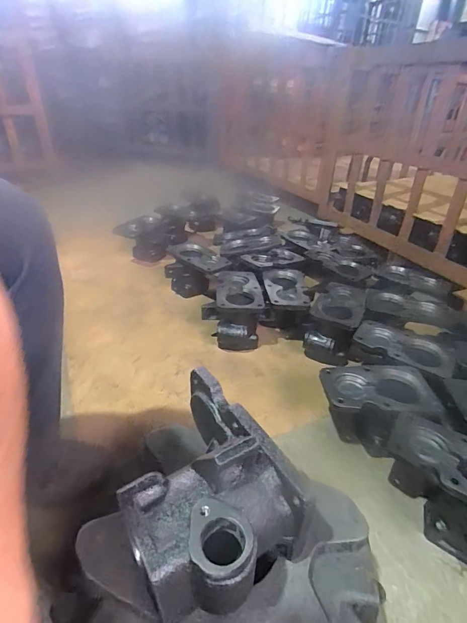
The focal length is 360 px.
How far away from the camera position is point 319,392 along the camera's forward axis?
772mm

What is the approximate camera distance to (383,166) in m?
1.194

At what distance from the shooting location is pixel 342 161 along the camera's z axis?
2.277 meters

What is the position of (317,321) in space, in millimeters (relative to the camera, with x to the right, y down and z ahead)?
(194, 24, 830)

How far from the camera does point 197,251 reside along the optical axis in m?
1.061

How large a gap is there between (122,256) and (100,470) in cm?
85.0

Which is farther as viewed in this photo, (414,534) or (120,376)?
(120,376)

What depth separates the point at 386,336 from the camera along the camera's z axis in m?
0.762

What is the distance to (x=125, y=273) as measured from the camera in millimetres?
1204

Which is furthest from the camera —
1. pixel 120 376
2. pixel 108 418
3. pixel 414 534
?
pixel 120 376

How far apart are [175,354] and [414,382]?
1.650 feet

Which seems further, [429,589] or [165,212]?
[165,212]

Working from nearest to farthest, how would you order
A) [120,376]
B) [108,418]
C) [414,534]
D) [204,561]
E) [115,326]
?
[204,561]
[414,534]
[108,418]
[120,376]
[115,326]

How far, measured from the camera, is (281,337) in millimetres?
936

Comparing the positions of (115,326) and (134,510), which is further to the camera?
(115,326)

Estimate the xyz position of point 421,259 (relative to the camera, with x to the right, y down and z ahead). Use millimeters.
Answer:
(572, -157, 1094)

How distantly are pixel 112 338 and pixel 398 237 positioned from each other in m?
0.935

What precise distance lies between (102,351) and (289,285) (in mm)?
490

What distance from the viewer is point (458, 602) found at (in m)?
0.473

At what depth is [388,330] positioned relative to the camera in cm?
77.0

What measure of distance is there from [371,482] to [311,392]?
212mm

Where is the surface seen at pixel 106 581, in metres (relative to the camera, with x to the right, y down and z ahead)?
(-0.112, 0.239, 0.318)

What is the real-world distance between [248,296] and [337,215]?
723mm
